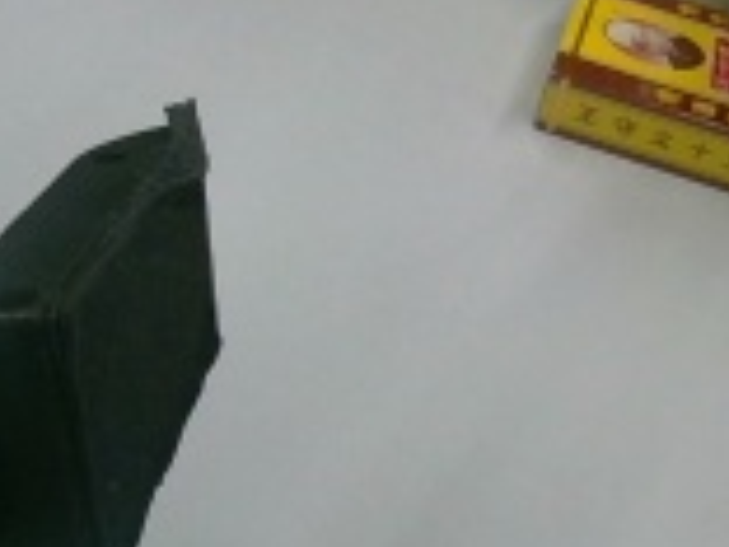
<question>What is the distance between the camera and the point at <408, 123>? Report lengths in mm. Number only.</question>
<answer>306</answer>
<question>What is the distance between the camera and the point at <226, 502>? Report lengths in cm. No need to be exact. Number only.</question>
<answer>22</answer>
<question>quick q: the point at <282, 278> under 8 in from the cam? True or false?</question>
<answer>False.</answer>
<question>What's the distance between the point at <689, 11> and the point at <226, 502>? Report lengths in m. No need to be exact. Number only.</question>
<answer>0.21</answer>
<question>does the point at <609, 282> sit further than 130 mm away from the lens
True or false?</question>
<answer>True.</answer>
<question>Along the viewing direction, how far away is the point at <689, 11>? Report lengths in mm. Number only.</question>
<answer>318</answer>
